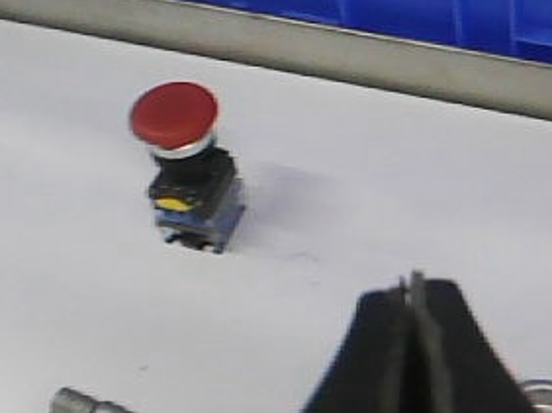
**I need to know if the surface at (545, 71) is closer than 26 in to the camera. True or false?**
True

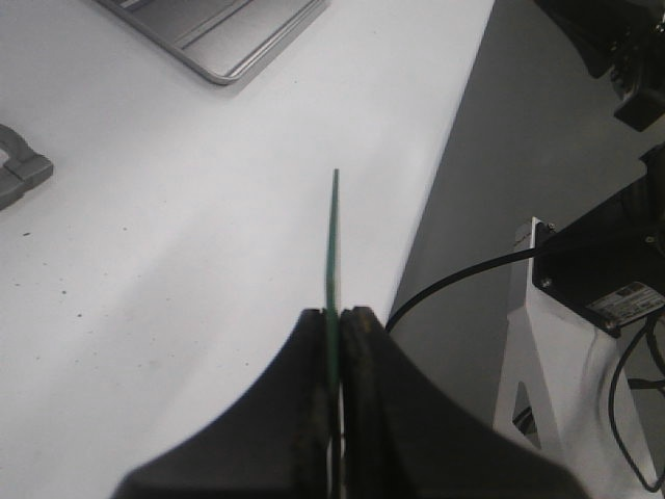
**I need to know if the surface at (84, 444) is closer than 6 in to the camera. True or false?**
False

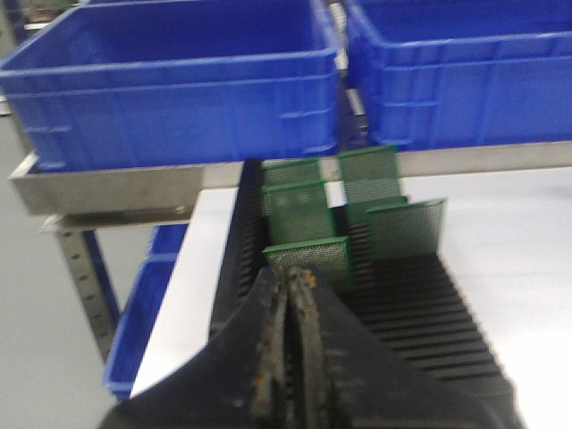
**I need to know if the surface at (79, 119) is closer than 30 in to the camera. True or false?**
True

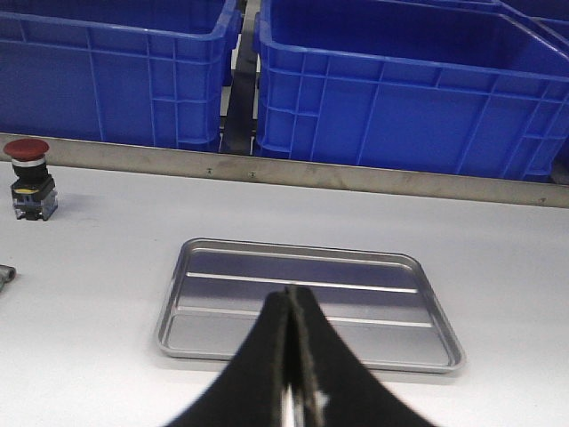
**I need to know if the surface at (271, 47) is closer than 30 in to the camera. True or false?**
True

